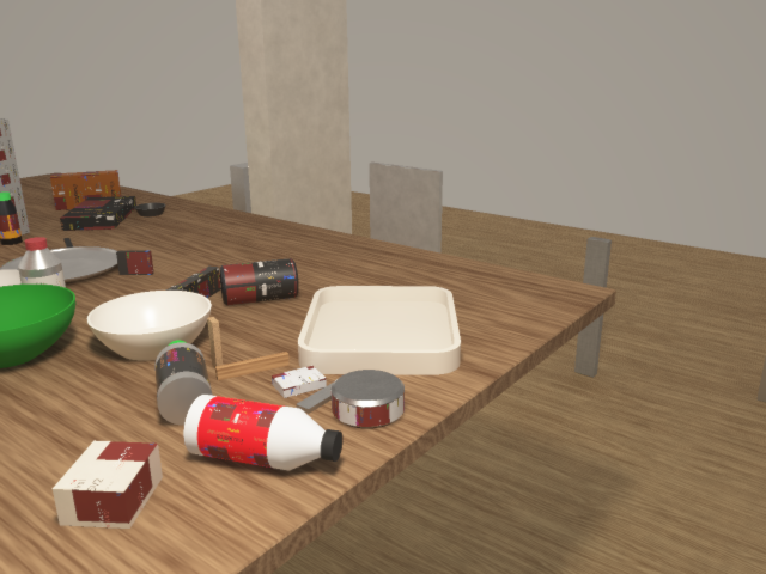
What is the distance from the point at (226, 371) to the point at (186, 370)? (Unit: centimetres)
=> 10.8
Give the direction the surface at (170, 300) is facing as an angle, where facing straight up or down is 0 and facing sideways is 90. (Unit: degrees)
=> 67
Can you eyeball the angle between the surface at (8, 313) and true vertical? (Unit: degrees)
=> 39
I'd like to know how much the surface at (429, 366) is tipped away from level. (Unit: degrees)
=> 90
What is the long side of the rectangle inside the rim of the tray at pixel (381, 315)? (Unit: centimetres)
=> 23.5
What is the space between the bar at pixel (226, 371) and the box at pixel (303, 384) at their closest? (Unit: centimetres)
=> 4.2
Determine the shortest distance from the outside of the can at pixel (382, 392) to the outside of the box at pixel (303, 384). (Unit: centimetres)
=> 3.8
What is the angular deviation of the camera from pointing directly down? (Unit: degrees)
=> 70
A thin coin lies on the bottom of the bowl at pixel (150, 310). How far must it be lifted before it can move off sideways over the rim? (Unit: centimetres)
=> 4.7
